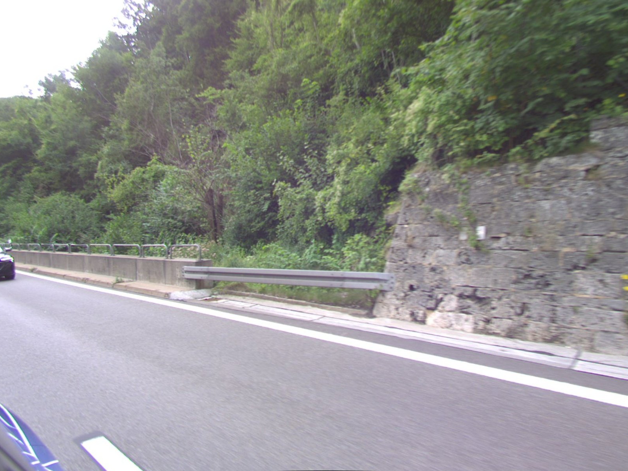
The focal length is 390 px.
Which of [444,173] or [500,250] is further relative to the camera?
[444,173]

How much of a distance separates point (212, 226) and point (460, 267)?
13124 millimetres

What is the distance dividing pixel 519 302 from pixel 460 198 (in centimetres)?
188

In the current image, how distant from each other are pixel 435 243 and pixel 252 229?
10043mm

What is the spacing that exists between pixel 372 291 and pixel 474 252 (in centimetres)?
209

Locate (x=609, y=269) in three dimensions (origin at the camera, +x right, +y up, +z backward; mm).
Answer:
(3728, -416, -4796)

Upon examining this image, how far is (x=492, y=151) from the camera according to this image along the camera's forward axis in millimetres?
6290

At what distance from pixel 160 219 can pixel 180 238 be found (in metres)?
1.21

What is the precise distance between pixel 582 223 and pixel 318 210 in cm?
687

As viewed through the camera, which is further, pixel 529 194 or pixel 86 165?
pixel 86 165

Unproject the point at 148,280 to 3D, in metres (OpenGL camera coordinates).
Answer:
(-4.99, -1.32, -12.08)

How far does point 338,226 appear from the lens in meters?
10.9

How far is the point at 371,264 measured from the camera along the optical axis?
8.13 meters

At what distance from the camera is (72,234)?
33.1 meters

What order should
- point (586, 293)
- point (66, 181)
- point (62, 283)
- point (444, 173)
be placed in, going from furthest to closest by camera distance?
point (66, 181), point (62, 283), point (444, 173), point (586, 293)

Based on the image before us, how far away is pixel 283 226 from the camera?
14505 mm

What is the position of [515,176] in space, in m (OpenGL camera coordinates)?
(3.11, 0.88, -5.91)

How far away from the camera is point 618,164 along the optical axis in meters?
5.06

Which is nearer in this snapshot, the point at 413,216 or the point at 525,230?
the point at 525,230

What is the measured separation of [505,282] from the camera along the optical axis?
553 cm

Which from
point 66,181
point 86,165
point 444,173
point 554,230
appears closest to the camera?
point 554,230

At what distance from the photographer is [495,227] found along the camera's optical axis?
5918mm

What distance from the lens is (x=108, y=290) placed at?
39.9ft
